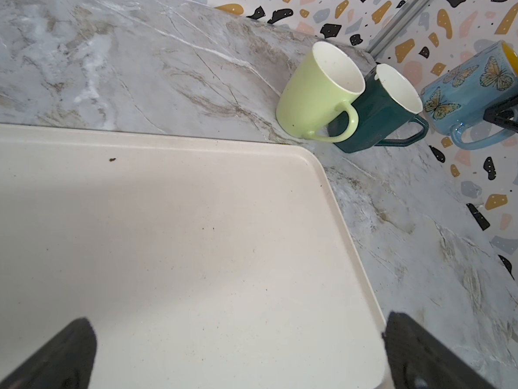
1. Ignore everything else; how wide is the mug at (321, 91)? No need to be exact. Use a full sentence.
The span of the mug at (321, 91) from edge to edge is 9 cm.
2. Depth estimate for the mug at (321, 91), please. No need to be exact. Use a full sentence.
In this image, the depth of the mug at (321, 91) is roughly 35 cm.
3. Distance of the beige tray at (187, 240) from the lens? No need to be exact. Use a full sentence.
The estimated depth of the beige tray at (187, 240) from the camera is 27 cm.
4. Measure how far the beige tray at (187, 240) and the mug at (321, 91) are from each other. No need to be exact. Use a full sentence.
The real-world distance between the beige tray at (187, 240) and the mug at (321, 91) is approximately 22 cm.
